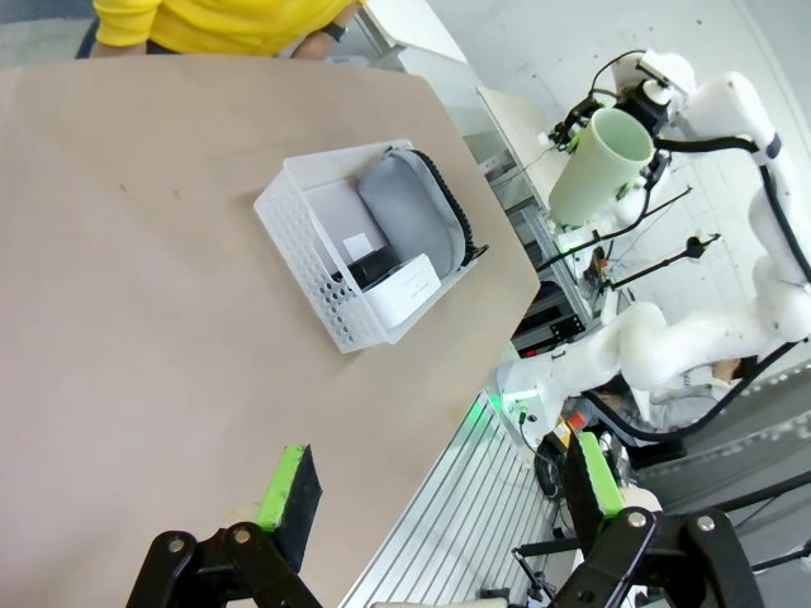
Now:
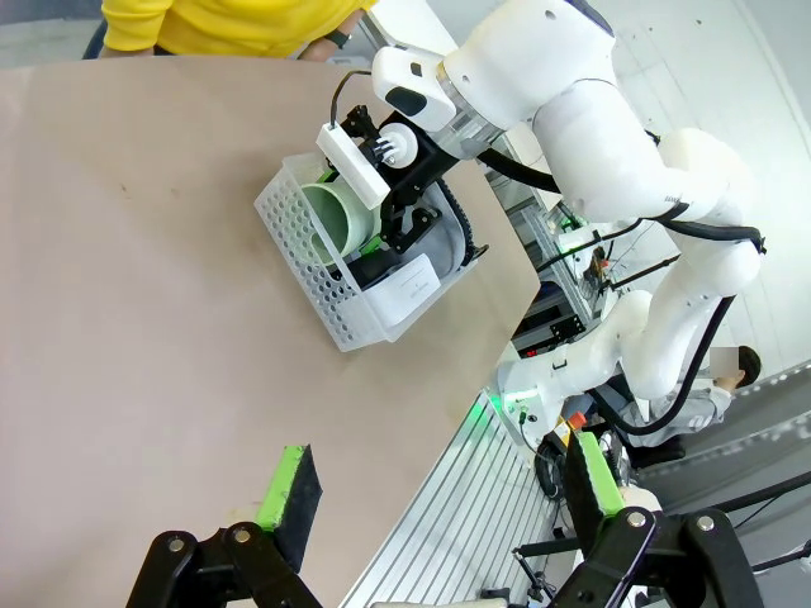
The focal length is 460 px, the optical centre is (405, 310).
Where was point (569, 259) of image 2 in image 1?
[569, 258]
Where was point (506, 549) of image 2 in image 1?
[505, 548]
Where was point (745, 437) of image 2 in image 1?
[745, 437]
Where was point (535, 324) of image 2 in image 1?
[534, 324]
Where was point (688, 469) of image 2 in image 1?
[688, 469]
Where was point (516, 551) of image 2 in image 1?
[516, 551]
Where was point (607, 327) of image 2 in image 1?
[609, 327]
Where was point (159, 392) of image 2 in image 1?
[159, 393]
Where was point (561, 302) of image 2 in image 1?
[561, 301]
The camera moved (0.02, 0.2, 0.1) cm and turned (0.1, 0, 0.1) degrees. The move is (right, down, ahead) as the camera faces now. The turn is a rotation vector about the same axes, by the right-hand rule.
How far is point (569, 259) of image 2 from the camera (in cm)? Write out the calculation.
Match in image 1: (569, 258)
Lens distortion: small
Without the rotation = (569, 258) rotated by (-0.1, 0, -0.1) degrees = (569, 259)
Parallax in x = 569 - 569 = 0 px, too small to triangulate
Depth ≈ 183.0 cm
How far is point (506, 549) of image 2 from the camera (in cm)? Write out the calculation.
Match in image 1: (505, 548)
Lens distortion: too large to triangulate
Depth ≈ 83.4 cm
